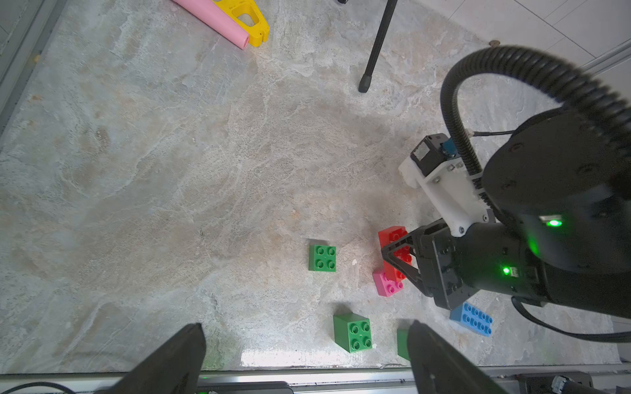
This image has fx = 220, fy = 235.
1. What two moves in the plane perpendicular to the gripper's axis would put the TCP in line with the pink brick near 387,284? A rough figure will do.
12 centimeters to the right, 14 centimeters down.
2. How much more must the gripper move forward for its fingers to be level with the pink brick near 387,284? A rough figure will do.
17 centimeters.
